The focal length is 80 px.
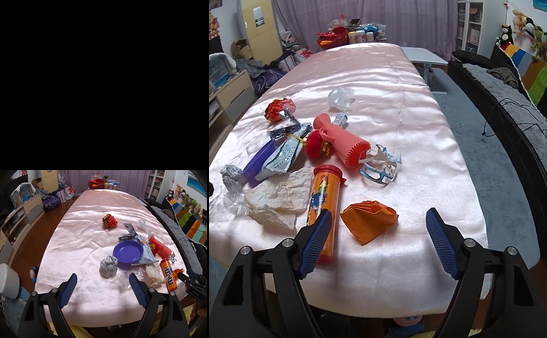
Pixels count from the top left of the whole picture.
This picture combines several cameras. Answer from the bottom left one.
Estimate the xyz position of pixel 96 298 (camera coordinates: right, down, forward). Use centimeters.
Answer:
(-1.5, 9.2, 14.4)

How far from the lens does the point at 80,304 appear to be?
0.131 m

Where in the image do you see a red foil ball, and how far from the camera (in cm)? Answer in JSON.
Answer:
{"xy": [110, 220], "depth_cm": 24.7}

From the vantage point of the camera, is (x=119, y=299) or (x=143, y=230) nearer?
(x=119, y=299)

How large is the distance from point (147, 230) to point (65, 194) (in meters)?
2.191

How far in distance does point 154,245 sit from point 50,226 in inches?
48.22

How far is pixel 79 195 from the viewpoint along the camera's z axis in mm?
1824

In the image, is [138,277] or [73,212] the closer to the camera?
[138,277]

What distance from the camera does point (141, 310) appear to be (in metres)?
0.128

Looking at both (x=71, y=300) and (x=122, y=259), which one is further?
(x=122, y=259)

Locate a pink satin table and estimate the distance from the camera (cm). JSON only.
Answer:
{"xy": [82, 242], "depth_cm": 22.6}

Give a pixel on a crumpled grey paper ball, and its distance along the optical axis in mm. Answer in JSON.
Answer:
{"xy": [108, 266], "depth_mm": 155}

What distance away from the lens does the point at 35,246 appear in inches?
27.31

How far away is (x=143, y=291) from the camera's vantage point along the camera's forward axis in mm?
69

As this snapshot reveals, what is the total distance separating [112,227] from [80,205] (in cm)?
27.6

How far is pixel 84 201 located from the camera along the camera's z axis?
428 mm

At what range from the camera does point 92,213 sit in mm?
329

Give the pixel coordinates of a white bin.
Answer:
(7,281)

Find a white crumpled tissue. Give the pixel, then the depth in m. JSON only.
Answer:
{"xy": [154, 273], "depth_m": 0.147}

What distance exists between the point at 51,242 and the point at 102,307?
0.235 meters

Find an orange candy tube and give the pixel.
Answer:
[169, 275]

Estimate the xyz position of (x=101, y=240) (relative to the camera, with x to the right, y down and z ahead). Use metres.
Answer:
(-0.007, -0.037, 0.235)

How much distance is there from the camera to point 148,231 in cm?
29.1
